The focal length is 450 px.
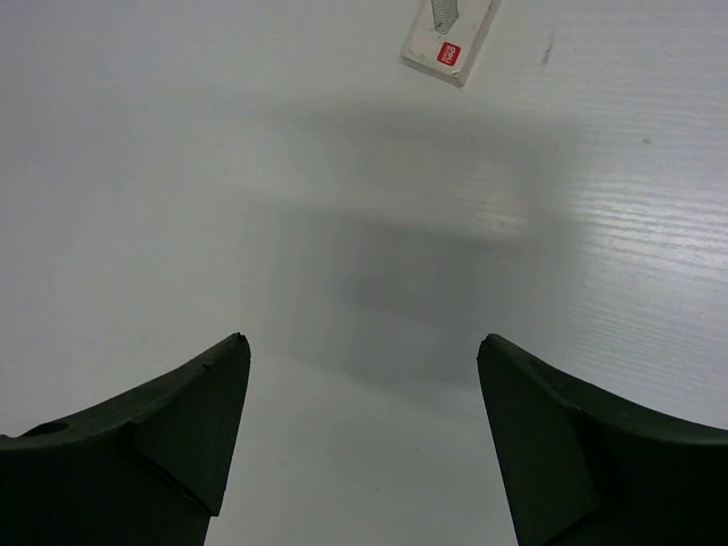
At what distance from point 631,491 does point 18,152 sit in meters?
0.401

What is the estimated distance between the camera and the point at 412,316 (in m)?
0.237

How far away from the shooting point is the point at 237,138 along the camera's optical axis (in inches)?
10.00

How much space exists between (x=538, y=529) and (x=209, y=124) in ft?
0.830

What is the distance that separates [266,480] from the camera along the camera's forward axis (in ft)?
0.948

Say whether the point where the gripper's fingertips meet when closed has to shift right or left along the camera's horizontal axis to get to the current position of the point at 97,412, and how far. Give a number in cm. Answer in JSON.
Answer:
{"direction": "left", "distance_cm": 4.9}

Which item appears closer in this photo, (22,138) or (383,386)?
(383,386)

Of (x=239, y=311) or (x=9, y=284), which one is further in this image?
(x=9, y=284)

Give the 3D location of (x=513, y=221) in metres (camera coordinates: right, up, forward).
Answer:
(0.067, 0.027, 0.212)

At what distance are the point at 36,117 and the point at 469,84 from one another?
29.2 cm

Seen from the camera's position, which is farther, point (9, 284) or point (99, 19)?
point (9, 284)

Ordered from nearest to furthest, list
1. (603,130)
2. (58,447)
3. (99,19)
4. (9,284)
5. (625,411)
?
1. (58,447)
2. (625,411)
3. (603,130)
4. (99,19)
5. (9,284)

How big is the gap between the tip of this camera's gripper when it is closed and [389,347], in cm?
9.7

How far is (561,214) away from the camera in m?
0.205

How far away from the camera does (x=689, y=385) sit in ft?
0.650

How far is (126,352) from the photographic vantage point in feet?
1.023

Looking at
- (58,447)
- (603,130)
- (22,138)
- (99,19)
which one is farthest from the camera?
(22,138)

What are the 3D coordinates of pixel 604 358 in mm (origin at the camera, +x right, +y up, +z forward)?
(109, -38, 208)

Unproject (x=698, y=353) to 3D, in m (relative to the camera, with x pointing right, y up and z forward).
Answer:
(0.144, -0.033, 0.195)

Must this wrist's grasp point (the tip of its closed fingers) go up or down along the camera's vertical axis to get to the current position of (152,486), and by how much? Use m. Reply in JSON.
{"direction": "down", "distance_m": 0.017}

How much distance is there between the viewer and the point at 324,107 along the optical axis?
23.4 cm

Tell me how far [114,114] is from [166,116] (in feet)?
0.138

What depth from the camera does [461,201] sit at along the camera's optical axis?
21.9 cm

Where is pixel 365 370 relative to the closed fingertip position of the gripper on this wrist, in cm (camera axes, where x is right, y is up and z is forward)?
(-0.1, -3.0, 10.2)

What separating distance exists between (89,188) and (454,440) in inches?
11.15

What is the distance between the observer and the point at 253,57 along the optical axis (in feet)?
0.796

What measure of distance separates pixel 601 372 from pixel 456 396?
0.233 ft
